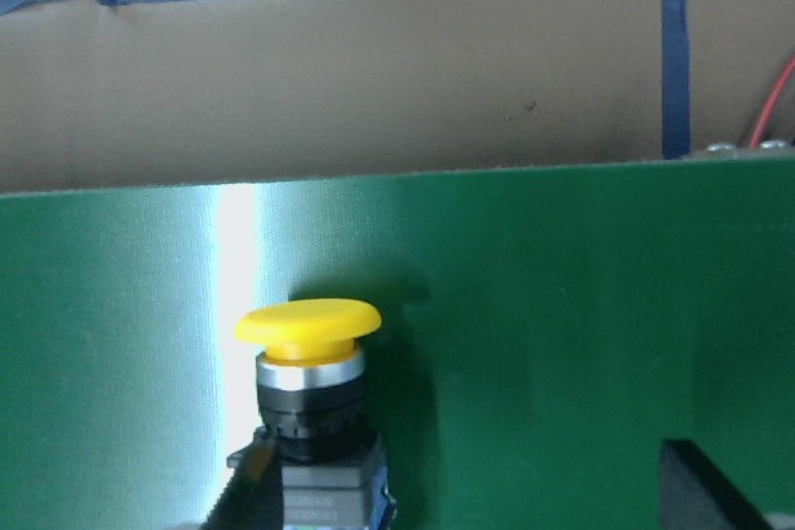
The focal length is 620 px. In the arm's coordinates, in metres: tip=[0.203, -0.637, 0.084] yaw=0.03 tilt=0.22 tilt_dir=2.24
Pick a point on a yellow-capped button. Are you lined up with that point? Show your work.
Yellow-capped button: at (301, 332)
Going straight down, the gripper lands at: (471, 434)
Offset right in the image ~ -0.042 m
Offset up in the image ~ 0.032 m
Image right, in the arm's axes = (cos(yaw), sin(yaw)) = (cos(0.03), sin(0.03)) = (1.000, 0.030)
Image up, in the arm's axes = (-sin(yaw), cos(yaw)) = (-0.030, 1.000)
Move = offset right * image right + offset up * image up = -0.042 * (1.000, 0.030) + 0.032 * (-0.030, 1.000) = (-0.043, 0.031) m
Target = tip + move = (0.203, -0.637) + (-0.043, 0.031) = (0.160, -0.606) m
Length of the move = sqrt((-0.043)**2 + 0.031**2) = 0.053 m
Lined up (within 0.02 m)? 0.053 >= 0.02, so no
